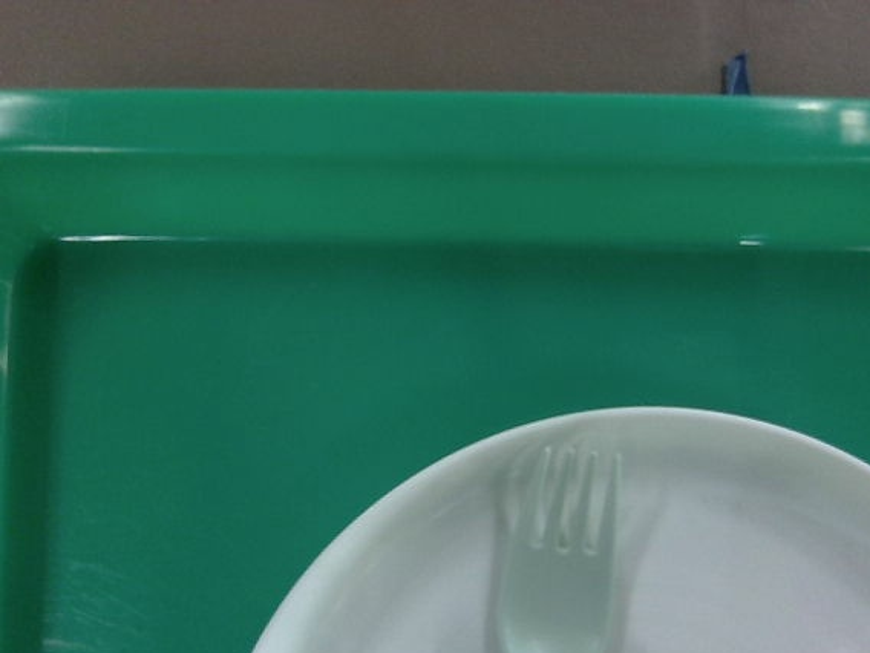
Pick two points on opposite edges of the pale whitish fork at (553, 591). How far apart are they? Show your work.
Physical size ≈ 2.6 cm
Opposite edges: (500, 588), (611, 596)
Size in pixels = √((611 - 500)² + (596 - 588)²) = 111 px
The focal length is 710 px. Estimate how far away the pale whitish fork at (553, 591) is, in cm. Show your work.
Distance from the camera = focal length × physical size / size in pixels = 710 × 2.6 / 111 = 16.6 cm
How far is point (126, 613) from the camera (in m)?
0.172
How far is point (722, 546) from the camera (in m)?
0.168
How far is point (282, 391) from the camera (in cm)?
17.5
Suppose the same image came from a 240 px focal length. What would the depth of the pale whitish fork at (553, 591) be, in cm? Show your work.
Distance from the camera = focal length × physical size / size in pixels = 240 × 2.6 / 111 = 5.6 cm
